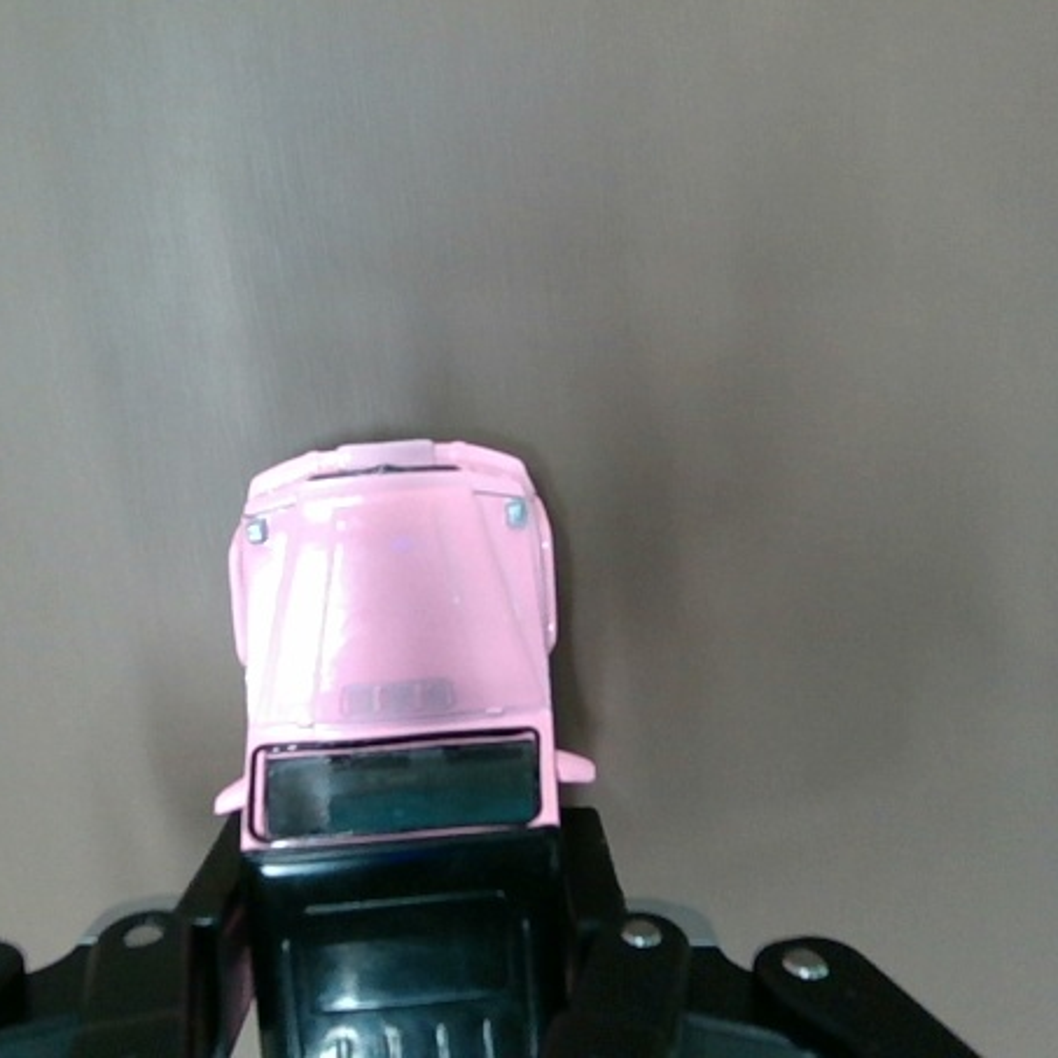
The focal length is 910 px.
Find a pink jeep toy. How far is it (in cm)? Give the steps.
Location: (395, 613)
Endpoints: (377, 445), (407, 832)
Size in the image = sqrt((407 - 377)**2 + (832 - 445)**2) = 388 px
True size ~ 5.8 cm
Depth = focal length * true size / size in the image = 910 * 5.8 / 388 = 13.6 cm
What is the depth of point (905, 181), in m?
0.153
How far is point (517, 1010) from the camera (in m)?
0.119
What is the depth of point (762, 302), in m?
0.155
